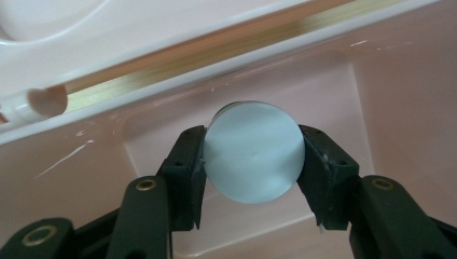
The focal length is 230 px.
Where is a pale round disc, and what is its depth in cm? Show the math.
Location: (254, 142)
Edges: (203, 152), (304, 152)
Span in pixels = 304 − 203 = 101 px
Physical span ≈ 3.8 cm
Distance from the camera = focal length × physical span ÷ span in pixels = 230 × 3.8 ÷ 101 = 8.7 cm
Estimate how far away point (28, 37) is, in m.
0.086
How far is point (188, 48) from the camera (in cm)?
7.5
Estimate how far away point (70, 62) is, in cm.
8.3
